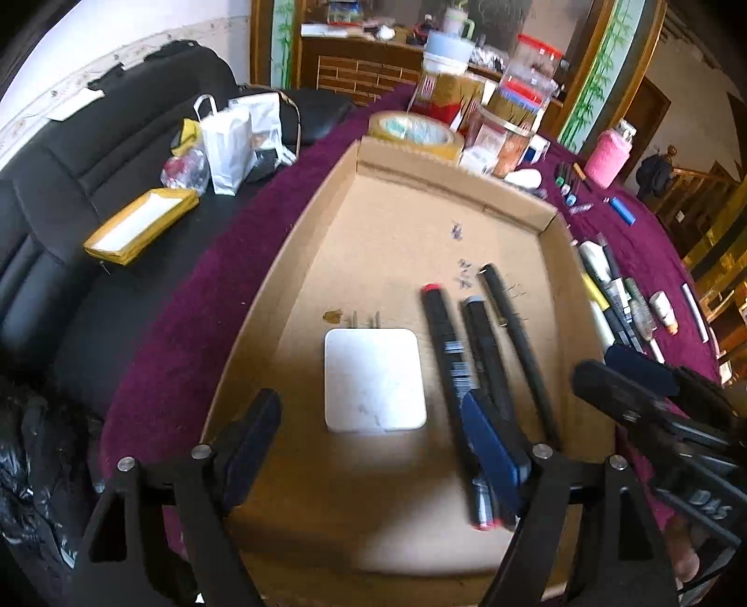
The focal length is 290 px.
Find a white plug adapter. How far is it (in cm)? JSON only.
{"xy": [375, 379], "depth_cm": 12.9}
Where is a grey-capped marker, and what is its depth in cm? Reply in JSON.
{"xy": [486, 355], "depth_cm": 15.8}
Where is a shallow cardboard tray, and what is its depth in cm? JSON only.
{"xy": [551, 262], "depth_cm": 22.4}
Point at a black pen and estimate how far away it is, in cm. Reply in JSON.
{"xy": [518, 346], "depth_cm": 17.3}
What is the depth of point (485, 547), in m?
0.110
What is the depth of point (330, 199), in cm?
19.4
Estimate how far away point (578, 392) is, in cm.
10.5
